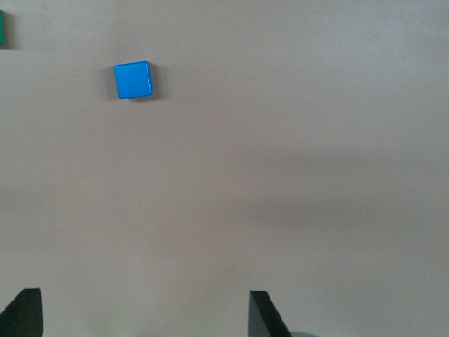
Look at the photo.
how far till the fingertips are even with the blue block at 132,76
36.7 cm.
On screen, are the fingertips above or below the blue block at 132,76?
Below.
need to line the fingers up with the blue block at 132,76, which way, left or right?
Left.
